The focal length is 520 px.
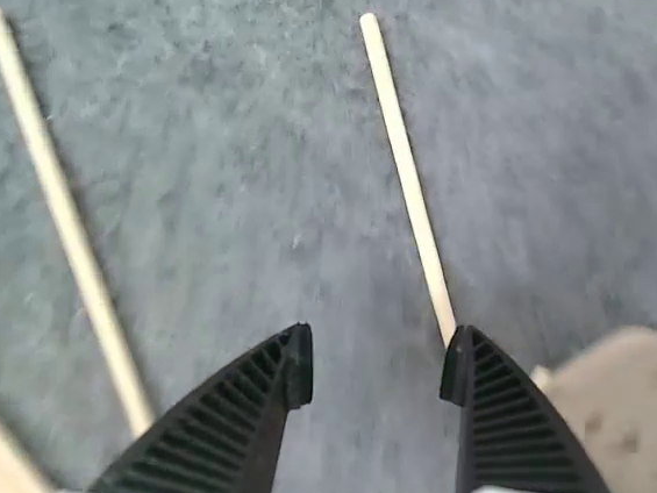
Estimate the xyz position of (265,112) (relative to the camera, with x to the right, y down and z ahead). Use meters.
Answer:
(-0.020, -0.044, 0.174)

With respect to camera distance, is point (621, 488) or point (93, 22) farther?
point (93, 22)

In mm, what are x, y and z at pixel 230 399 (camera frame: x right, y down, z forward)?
(-19, 30, 103)

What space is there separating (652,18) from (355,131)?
0.383 ft

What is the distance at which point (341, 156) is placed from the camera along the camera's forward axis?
174mm

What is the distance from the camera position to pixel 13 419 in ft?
0.528

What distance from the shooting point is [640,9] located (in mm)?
185

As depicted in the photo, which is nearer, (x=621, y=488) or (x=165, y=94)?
(x=621, y=488)

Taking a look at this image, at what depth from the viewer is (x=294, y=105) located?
174mm

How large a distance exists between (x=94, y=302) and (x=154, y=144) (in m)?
0.052

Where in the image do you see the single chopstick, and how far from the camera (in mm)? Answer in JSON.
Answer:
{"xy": [407, 174], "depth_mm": 173}

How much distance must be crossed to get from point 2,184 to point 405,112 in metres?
0.128

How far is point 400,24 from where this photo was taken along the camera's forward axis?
179 mm

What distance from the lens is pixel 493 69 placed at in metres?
0.179

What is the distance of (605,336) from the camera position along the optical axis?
17.4cm

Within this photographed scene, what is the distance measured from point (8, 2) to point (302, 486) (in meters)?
0.179

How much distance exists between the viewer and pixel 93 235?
16.7cm
